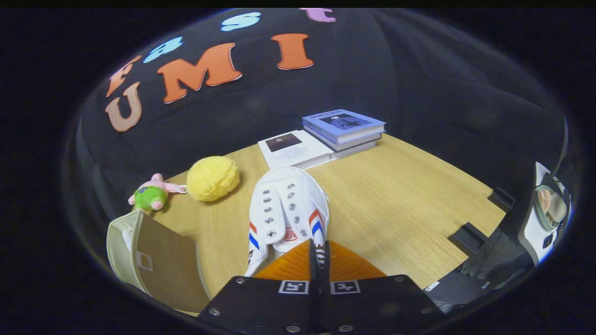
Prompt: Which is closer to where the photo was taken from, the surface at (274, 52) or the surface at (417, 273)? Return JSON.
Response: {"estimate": "surface at (417, 273)"}

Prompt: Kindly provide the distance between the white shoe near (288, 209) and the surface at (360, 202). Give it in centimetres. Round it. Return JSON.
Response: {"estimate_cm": 20}

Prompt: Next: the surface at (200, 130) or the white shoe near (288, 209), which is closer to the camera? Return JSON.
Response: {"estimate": "white shoe near (288, 209)"}

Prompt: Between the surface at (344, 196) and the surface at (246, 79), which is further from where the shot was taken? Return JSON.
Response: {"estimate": "surface at (246, 79)"}

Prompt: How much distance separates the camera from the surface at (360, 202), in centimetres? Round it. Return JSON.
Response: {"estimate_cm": 32}

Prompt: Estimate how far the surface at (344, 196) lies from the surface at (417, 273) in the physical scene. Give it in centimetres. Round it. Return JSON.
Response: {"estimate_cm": 22}

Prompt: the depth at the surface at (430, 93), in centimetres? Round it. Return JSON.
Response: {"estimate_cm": 62}

